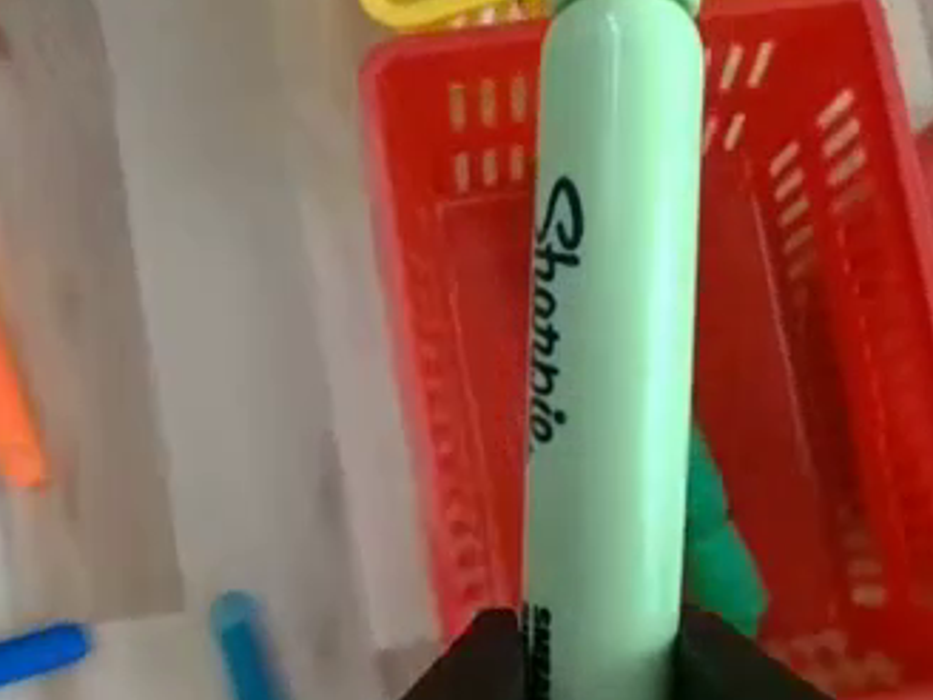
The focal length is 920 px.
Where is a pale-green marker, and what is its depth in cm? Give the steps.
Pixel: (624, 49)
Endpoints: (531, 443), (688, 448)
Size in the image = sqrt((688 - 531)**2 + (448 - 443)**2) = 157 px
True size ~ 1.5 cm
Distance = focal length * true size / size in the image = 920 * 1.5 / 157 = 8.8 cm
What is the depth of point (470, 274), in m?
0.238
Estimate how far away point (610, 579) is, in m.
0.086
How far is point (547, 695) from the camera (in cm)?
8.8
